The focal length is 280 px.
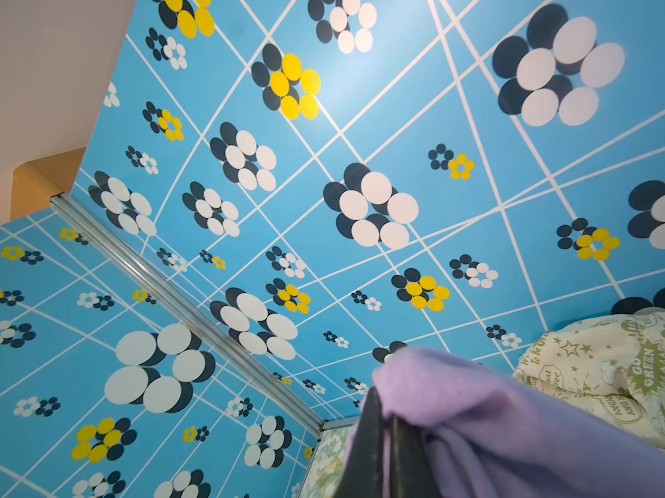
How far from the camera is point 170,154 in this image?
2.040ft

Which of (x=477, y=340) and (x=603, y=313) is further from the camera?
(x=477, y=340)

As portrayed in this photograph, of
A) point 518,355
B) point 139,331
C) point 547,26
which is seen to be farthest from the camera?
point 139,331

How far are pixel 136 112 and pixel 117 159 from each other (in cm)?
14.2

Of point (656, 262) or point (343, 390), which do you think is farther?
point (343, 390)

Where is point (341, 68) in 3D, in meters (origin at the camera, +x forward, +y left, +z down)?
(0.394, -0.016, -0.242)

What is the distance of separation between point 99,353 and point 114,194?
0.35 m

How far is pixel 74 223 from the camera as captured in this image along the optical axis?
2.706 ft

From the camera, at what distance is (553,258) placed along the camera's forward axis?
0.39m

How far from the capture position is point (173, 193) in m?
0.68

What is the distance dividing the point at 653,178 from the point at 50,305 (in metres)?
1.14

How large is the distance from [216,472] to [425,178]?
86.7cm

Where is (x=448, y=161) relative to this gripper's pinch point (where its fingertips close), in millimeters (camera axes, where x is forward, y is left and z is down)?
(296, -160, -172)

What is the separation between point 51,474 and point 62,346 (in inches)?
8.85

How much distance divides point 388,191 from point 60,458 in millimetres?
810

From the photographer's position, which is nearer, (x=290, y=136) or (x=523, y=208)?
(x=523, y=208)

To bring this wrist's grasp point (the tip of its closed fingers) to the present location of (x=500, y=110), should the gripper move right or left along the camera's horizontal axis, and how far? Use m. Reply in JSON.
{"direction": "right", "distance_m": 0.205}

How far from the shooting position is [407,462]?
6.2 centimetres

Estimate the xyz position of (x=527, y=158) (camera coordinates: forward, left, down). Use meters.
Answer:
(0.342, -0.270, -0.118)

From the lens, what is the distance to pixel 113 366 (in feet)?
2.51

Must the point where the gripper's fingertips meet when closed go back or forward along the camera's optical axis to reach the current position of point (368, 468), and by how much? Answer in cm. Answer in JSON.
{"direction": "back", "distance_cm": 3.1}

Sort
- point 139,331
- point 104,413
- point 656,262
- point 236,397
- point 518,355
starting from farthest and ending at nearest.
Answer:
point 236,397 → point 139,331 → point 104,413 → point 518,355 → point 656,262

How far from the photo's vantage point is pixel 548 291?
425 millimetres

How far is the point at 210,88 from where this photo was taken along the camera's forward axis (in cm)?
50.4

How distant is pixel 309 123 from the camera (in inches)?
17.99

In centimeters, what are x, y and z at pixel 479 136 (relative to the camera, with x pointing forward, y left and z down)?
(35.5, -20.6, -14.8)

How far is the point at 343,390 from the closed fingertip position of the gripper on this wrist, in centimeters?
82.0
